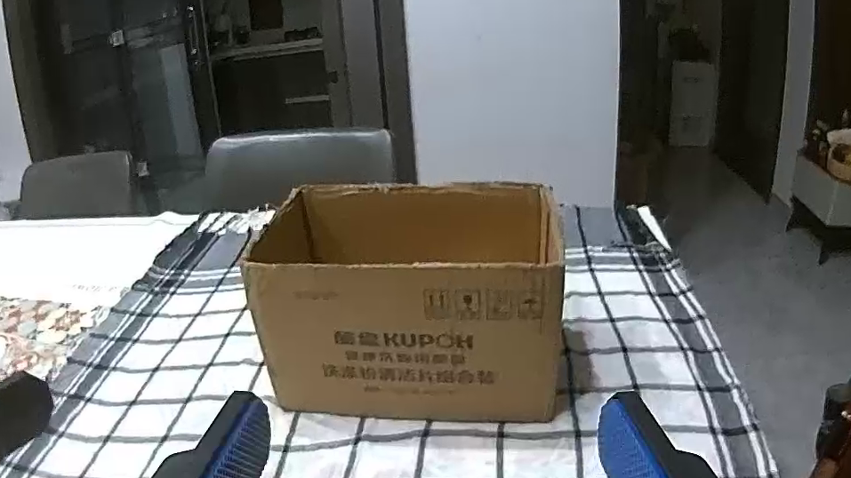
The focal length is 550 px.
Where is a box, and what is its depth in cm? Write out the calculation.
Position in the image: (389, 299)
Endpoints: (248, 302), (561, 302)
Size in pixels = 561 - 248 = 313 px
Real size: about 22.7 cm
Distance from the camera = focal length * real size / size in pixels = 550 * 22.7 / 313 = 39.9 cm
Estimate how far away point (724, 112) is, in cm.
308.3
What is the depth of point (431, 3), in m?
1.387
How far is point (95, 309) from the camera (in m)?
0.620
